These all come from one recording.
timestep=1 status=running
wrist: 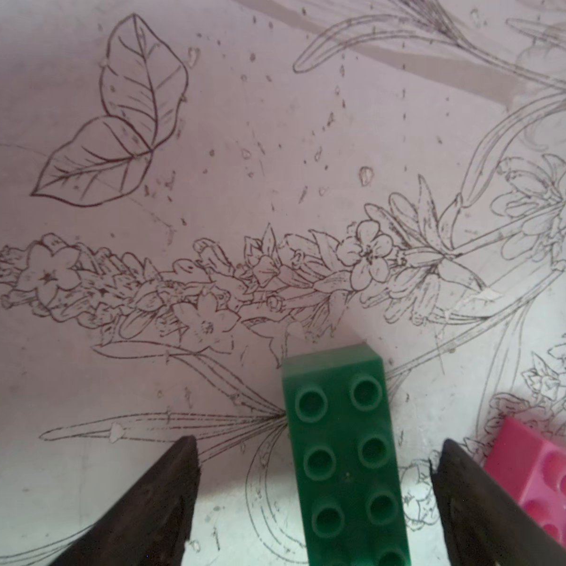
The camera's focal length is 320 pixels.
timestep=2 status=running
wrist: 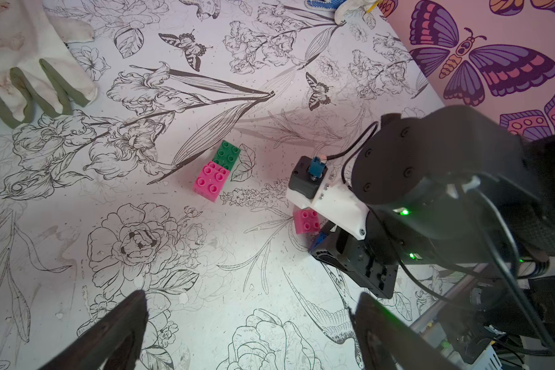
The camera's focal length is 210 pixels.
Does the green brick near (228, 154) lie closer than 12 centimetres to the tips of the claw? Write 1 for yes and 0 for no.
0

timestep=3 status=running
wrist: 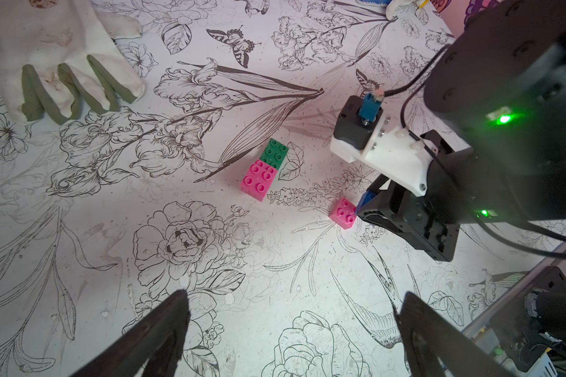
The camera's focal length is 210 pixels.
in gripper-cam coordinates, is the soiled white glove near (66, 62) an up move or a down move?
up

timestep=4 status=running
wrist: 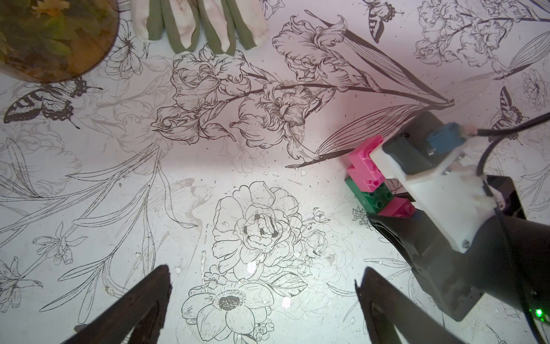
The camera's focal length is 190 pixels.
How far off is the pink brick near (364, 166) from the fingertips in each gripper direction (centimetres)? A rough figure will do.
right 10; up 0; forward 11

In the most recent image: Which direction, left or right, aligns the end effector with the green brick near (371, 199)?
right

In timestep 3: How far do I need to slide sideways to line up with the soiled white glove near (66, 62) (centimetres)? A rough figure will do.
left 31

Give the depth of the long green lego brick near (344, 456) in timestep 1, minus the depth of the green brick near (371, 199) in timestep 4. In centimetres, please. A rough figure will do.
-13

